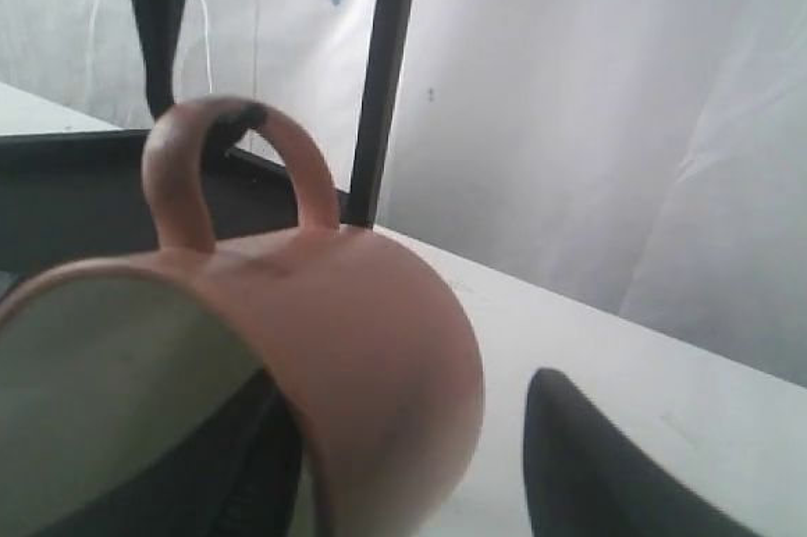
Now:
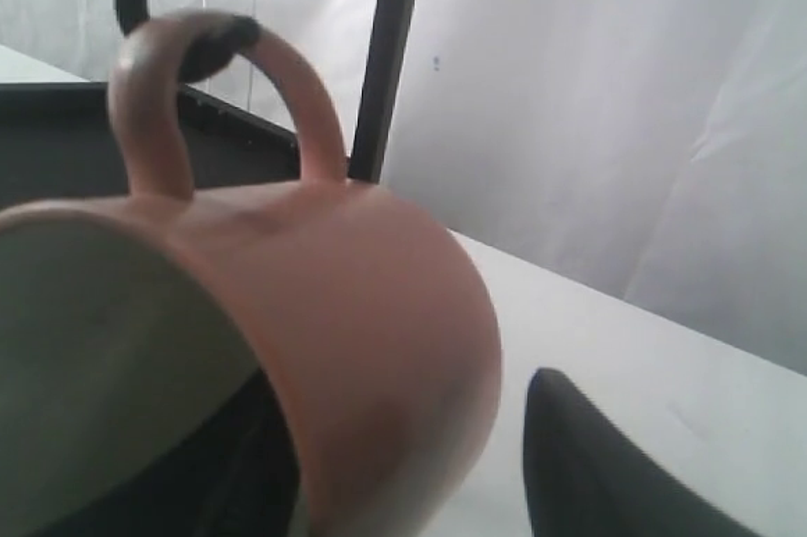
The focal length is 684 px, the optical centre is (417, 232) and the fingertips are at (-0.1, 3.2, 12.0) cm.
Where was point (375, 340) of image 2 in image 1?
[369, 363]
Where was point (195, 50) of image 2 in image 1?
[214, 130]
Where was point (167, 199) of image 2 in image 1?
[193, 252]
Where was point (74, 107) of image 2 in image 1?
[93, 156]
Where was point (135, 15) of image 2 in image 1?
[163, 102]
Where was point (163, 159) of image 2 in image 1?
[189, 218]
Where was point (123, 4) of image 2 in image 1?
[152, 91]
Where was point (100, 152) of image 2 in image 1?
[123, 199]
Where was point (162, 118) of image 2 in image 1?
[188, 186]
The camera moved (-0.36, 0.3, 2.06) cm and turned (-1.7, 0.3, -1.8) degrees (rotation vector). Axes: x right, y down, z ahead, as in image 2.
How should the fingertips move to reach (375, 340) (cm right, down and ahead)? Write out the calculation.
Match in image 1: (369, 363)
Lens distortion: small
Corrected for the turn = (369, 363) rotated by (1.7, -0.3, 1.8) degrees = (362, 341)
Shift in x = 362 - 375 = -13 px
Pixels from centre = 362 - 417 = -55 px
Depth = (focal length × move right - pixels from centre × move ahead) / shift = (684 × (-0.36) - (-55) × 2.06) / (-13) = (-246.24 - (-113.3)) / (-13) = -132.94 / (-13) = 10.2 cm
Right of the camera = (x - centre x) × depth / focal length = (375 - 417) × 10.2 / 684 = -0.6 cm
Down from the camera = (y - centre y) × depth / focal length = (340 - 232) × 10.2 / 684 = 1.6 cm
From the fingertips = (right, down, depth) - fingertips = (-0.6, 1.6, 10.2) - (-0.1, 3.2, 12.0) = (-0.5, -1.6, -1.8) cm
Would closing now pinch that exact spot? no
